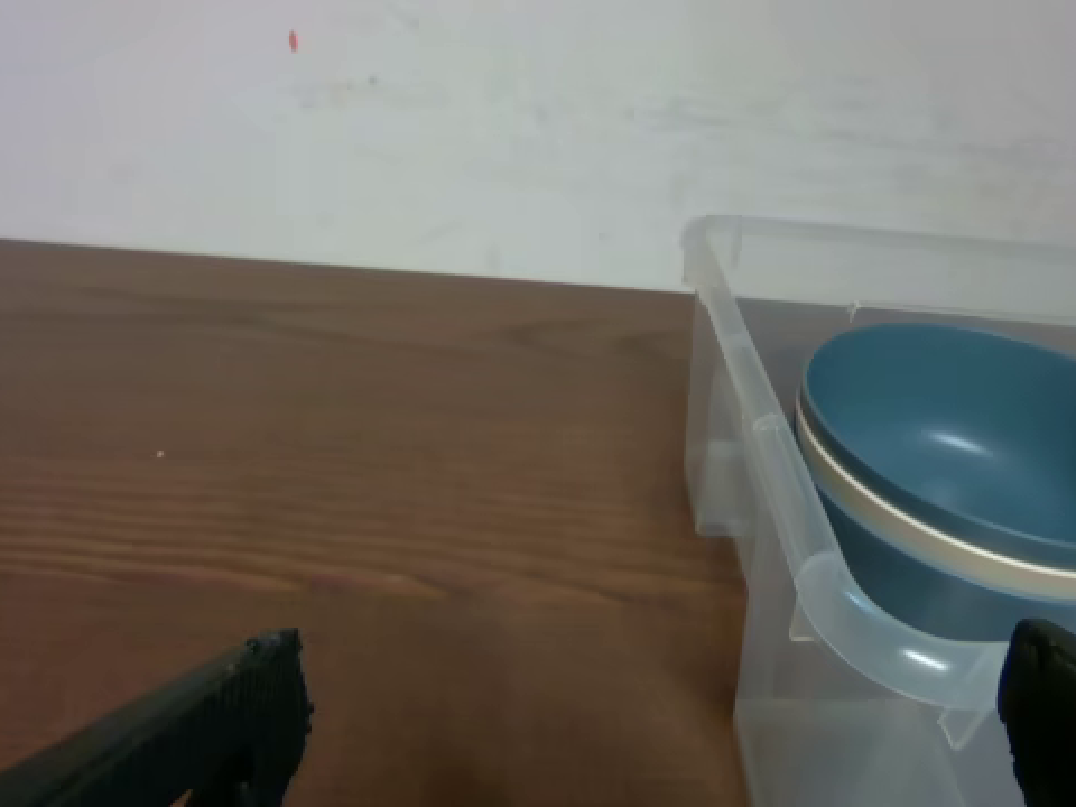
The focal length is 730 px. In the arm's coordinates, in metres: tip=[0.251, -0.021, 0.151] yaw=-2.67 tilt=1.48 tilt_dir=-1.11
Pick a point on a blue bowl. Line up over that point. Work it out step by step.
Blue bowl: at (1009, 444)
Going straight down, the gripper lands: below the picture
Error right in the picture ≈ 0.195 m
Error up in the picture ≈ 0.227 m
Picture right, in the arm's axes = (cos(yaw), sin(yaw)) = (cos(-2.67), sin(-2.67)) = (-0.891, -0.454)
Picture up, in the arm's axes = (-sin(yaw), cos(yaw)) = (0.454, -0.891)
Move = error right × picture right + error up × picture up = 0.195 × (-0.891, -0.454) + 0.227 × (0.454, -0.891) = (-0.071, -0.291) m
Target = tip + move = (0.251, -0.021) + (-0.071, -0.291) = (0.180, -0.312) m
Length of the move = √((-0.071)² + (-0.291)²) = 0.300 m
Lined up already (within 0.02 m)? 0.300 ≥ 0.02, so no
